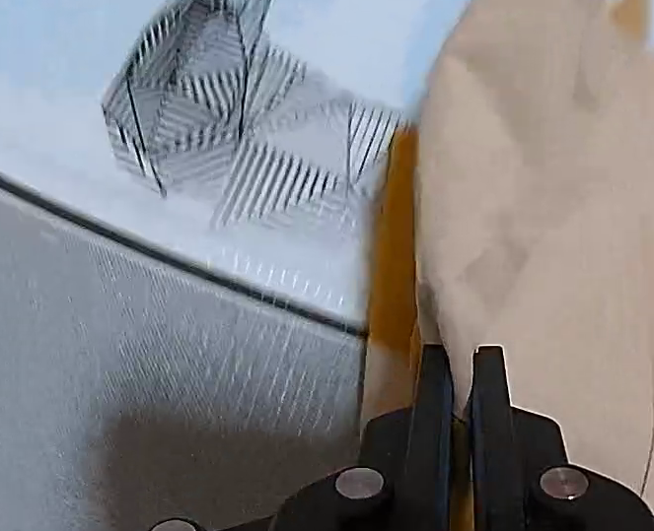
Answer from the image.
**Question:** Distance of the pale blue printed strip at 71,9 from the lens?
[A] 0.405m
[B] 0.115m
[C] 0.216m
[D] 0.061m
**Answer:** [C] 0.216m

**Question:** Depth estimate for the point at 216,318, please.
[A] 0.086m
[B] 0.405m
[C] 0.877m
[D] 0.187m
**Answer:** [D] 0.187m

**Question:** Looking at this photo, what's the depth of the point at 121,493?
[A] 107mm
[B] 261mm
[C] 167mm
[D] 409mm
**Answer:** [C] 167mm

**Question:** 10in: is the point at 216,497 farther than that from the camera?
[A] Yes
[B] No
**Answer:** [B] No

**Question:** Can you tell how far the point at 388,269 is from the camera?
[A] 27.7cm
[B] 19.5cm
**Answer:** [B] 19.5cm

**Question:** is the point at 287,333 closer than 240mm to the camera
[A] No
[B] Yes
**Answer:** [B] Yes

